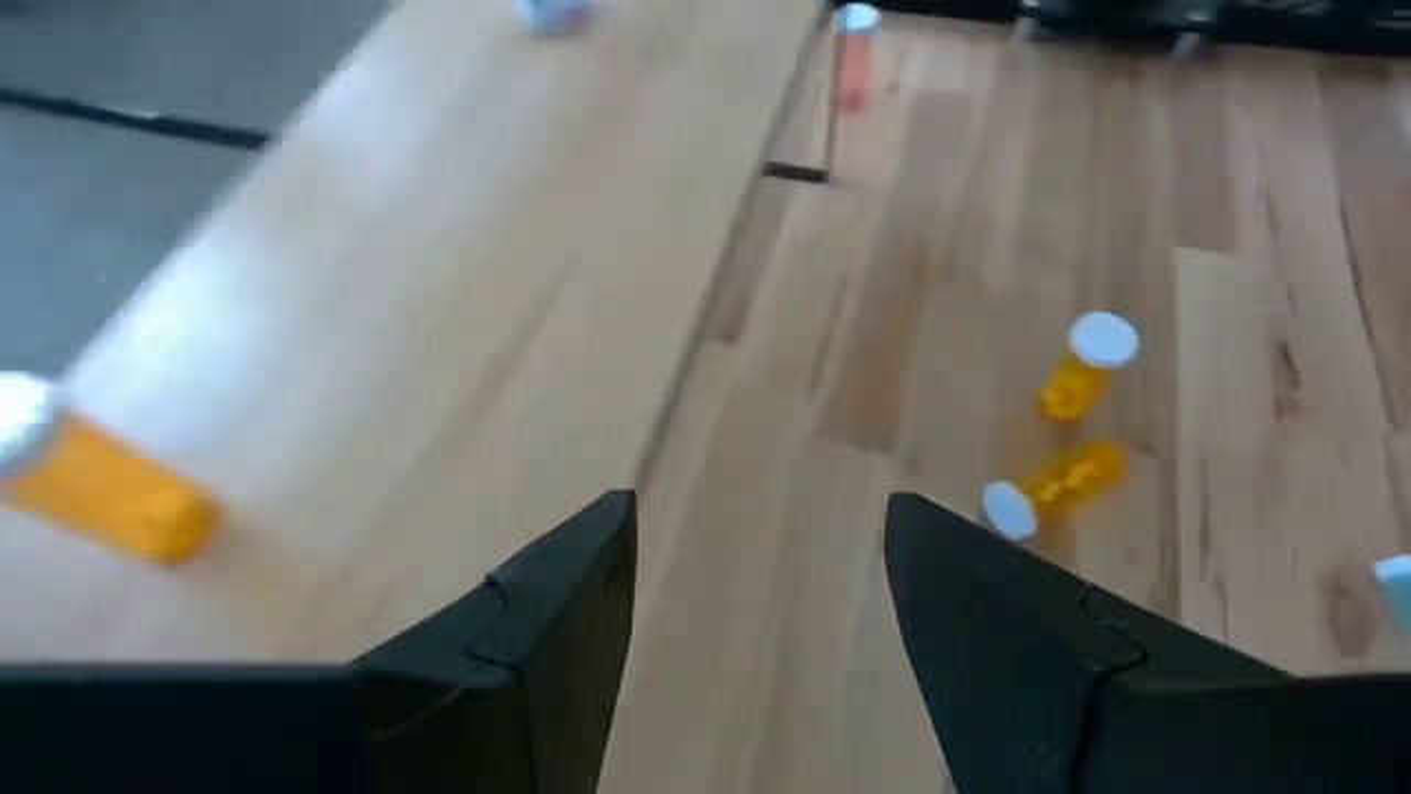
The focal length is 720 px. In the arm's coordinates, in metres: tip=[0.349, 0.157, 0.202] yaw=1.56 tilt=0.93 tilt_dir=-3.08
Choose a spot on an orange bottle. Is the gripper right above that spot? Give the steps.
Orange bottle: pixel (80, 481)
Spot straight below the gripper: (788, 744)
Offset right in the picture ≈ -0.159 m
Offset up in the picture ≈ 0.030 m
Picture right, in the arm's axes = (cos(yaw), sin(yaw)) = (cos(1.56), sin(1.56)) = (0.011, 1.000)
Picture up, in the arm's axes = (-sin(yaw), cos(yaw)) = (-1.000, 0.011)
Move = offset right × picture right + offset up × picture up = -0.159 × (0.011, 1.000) + 0.030 × (-1.000, 0.011) = (-0.032, -0.159) m
Target = tip + move = (0.349, 0.157) + (-0.032, -0.159) = (0.317, -0.002) m
Distance to move = √((-0.032)² + (-0.159)²) = 0.162 m
Lined up (within 0.02 m)? 0.162 ≥ 0.02, so no
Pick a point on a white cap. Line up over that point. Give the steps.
White cap: pixel (1105, 340)
Spot straight below the gripper: (788, 744)
Offset right in the picture ≈ 0.148 m
Offset up in the picture ≈ 0.150 m
Picture right, in the arm's axes = (cos(yaw), sin(yaw)) = (cos(1.56), sin(1.56)) = (0.011, 1.000)
Picture up, in the arm's axes = (-sin(yaw), cos(yaw)) = (-1.000, 0.011)
Move = offset right × picture right + offset up × picture up = 0.148 × (0.011, 1.000) + 0.150 × (-1.000, 0.011) = (-0.148, 0.150) m
Target = tip + move = (0.349, 0.157) + (-0.148, 0.150) = (0.201, 0.307) m
Distance to move = √((-0.148)² + 0.150²) = 0.211 m
Lined up already (within 0.02 m)? 0.211 ≥ 0.02, so no
